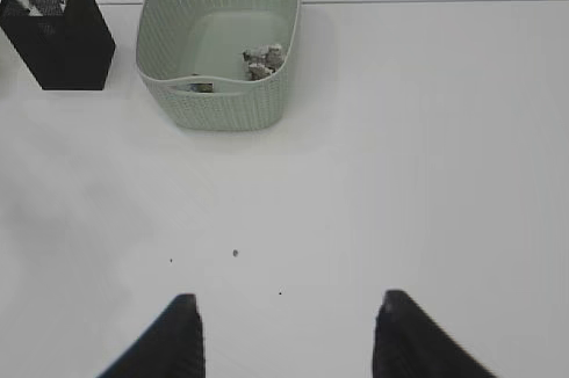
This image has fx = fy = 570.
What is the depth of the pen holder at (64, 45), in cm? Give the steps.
True size: about 9.5 cm
Edges: (15, 49), (99, 11)
Size in pixels = sqrt((99 - 15)^2 + (49 - 11)^2) = 92 px
Distance = focal length * true size / size in pixels = 570 * 9.5 / 92 = 58.9 cm
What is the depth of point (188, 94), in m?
0.537
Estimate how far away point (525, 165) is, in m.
0.556
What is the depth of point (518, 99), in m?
0.598
